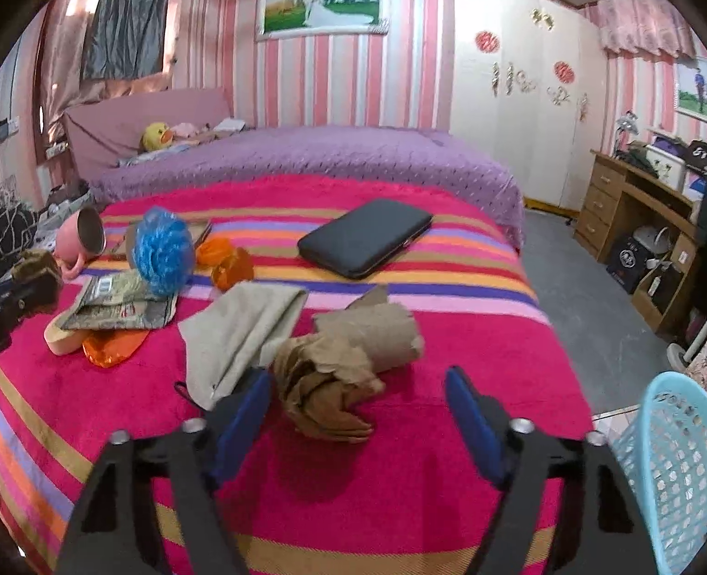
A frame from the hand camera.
### Measure the surface at 269,274 to the surface at 369,339, straight line. Measure in m.
Roughly 0.14 m.

### Compare the surface at 479,137 with the surface at 546,239: which one is closer to the camera?
Looks like the surface at 546,239.

### What's the range from the camera to the surface at 285,82? Measure in m.
Estimated at 2.28 m.

